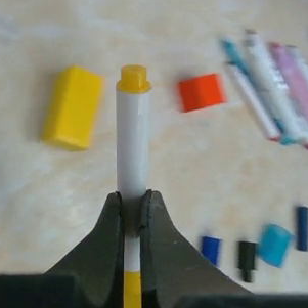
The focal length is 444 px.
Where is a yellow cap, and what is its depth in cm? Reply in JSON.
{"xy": [134, 79], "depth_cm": 11.9}
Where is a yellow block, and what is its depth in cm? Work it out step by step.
Location: (73, 107)
Edge pixels: (64, 148), (82, 69)
Apparent size = sqrt((82 - 64)^2 + (148 - 69)^2) = 81 px
True size: about 5.2 cm
Depth = focal length * true size / apparent size = 444 * 5.2 / 81 = 28.5 cm
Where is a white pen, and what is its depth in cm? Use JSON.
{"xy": [132, 140], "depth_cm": 12.6}
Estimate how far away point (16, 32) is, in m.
0.290
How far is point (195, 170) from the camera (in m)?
0.360
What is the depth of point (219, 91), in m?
0.347
